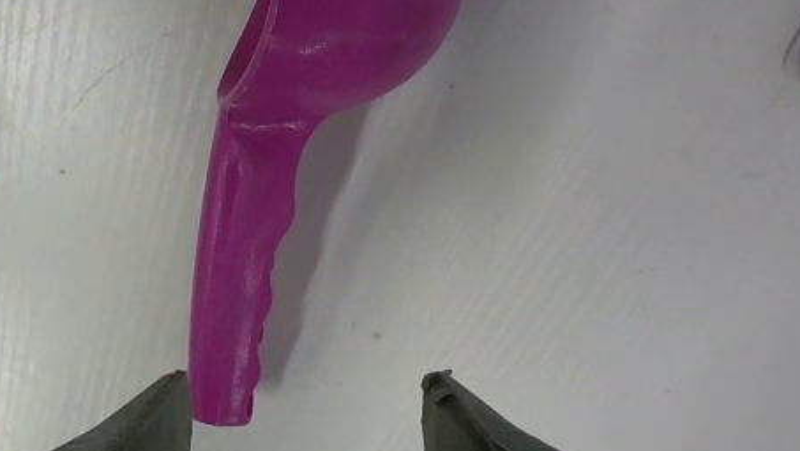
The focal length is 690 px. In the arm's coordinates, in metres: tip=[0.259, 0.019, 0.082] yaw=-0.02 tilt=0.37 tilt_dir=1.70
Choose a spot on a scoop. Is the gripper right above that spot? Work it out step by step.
Scoop: at (355, 7)
Where the gripper would land: (320, 244)
Offset right in the image ≈ 0.009 m
Offset up in the image ≈ 0.074 m
Image right, in the arm's axes = (cos(yaw), sin(yaw)) = (cos(-0.02), sin(-0.02)) = (1.000, -0.020)
Image up, in the arm's axes = (-sin(yaw), cos(yaw)) = (0.020, 1.000)
Move = offset right × image right + offset up × image up = 0.009 × (1.000, -0.020) + 0.074 × (0.020, 1.000) = (0.010, 0.074) m
Target = tip + move = (0.259, 0.019) + (0.010, 0.074) = (0.269, 0.093) m
Distance to move = √(0.010² + 0.074²) = 0.075 m
Lined up (within 0.02 m)? 0.075 ≥ 0.02, so no
